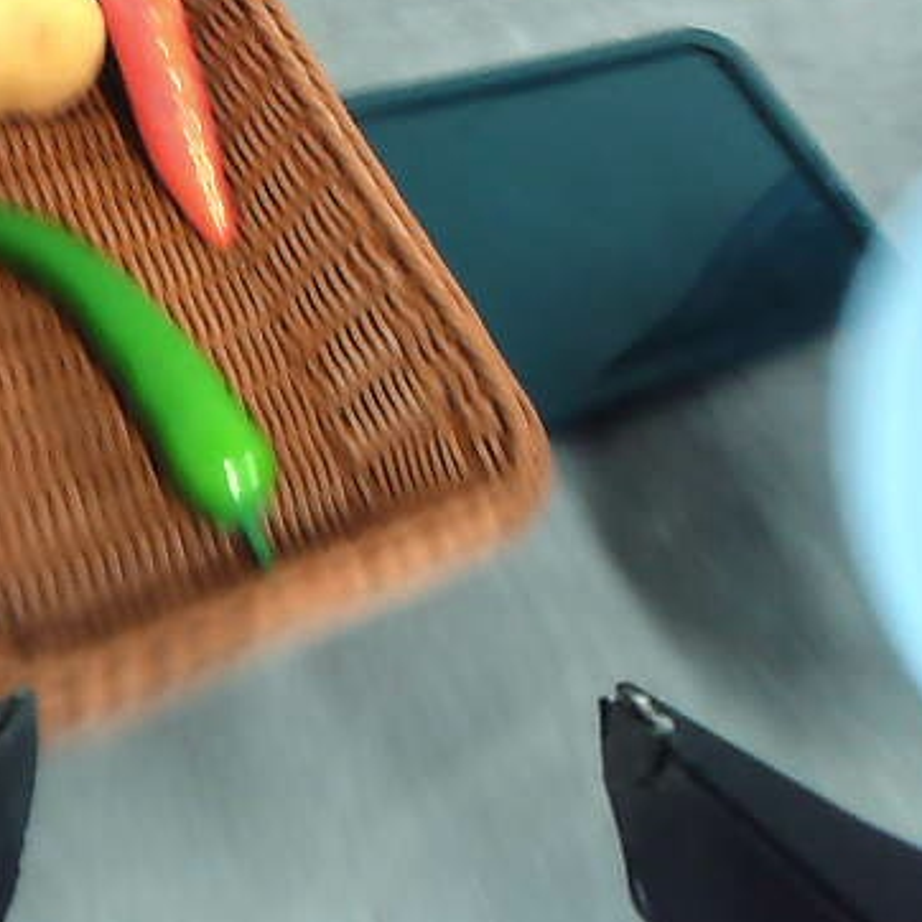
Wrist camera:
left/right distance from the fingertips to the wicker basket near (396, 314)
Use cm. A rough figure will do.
Right 2 centimeters.

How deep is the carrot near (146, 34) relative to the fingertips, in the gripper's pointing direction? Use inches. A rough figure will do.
12 inches.

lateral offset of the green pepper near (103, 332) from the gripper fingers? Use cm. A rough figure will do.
Left 7 centimeters.

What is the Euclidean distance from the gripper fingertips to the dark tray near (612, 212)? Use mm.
396 millimeters.

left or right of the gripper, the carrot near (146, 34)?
Left.

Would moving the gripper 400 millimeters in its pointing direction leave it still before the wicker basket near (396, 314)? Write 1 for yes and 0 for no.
0

